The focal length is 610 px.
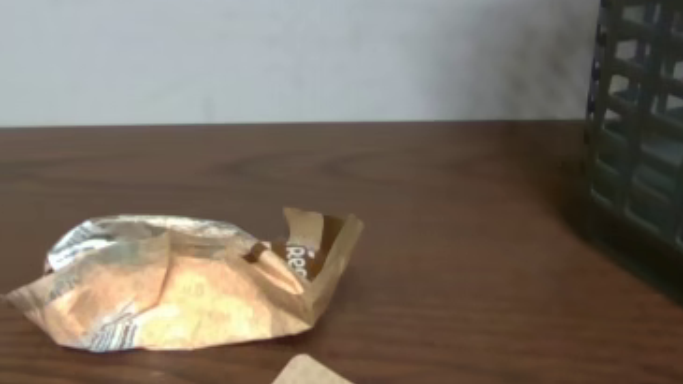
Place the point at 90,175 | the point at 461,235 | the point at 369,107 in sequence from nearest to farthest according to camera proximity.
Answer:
the point at 461,235
the point at 90,175
the point at 369,107

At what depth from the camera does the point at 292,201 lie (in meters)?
0.48

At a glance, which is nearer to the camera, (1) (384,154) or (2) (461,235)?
(2) (461,235)

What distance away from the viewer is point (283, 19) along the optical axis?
57.1 cm

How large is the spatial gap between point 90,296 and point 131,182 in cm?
20.0

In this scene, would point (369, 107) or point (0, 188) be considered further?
point (369, 107)

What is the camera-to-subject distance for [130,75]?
0.58m

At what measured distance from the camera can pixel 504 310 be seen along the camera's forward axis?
0.38m

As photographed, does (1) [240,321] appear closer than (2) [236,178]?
Yes

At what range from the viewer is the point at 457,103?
0.63 meters

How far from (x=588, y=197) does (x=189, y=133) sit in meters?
0.35

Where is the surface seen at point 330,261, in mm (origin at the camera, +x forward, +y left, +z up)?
(334, 7, -38)

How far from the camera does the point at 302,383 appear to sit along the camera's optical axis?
0.30m

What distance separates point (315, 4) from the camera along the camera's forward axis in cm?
56.8

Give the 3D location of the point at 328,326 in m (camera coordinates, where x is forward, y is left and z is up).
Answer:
(0.358, 0.009, -0.079)

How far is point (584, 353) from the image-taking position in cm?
35.4

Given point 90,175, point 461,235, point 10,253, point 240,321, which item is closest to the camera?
point 240,321

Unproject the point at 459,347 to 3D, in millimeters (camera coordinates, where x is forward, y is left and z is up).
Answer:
(351, -65, -88)

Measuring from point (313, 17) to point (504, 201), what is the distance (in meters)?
0.24

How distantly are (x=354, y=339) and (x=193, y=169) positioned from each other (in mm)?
242

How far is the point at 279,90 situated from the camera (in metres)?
0.60

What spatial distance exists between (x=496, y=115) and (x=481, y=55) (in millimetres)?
66

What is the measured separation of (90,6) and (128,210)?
0.706 feet
